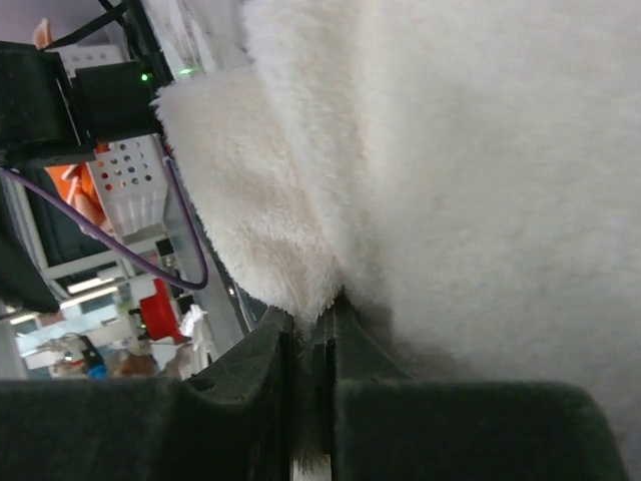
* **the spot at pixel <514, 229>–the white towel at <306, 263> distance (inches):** 2.5
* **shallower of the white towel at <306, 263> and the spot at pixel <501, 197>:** spot at pixel <501, 197>
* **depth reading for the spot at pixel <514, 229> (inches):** 2.7
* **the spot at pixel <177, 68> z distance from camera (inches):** 12.8
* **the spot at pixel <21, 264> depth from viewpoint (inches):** 4.5
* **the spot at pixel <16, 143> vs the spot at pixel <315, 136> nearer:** spot at pixel <315, 136>
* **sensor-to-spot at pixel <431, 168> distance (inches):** 3.3
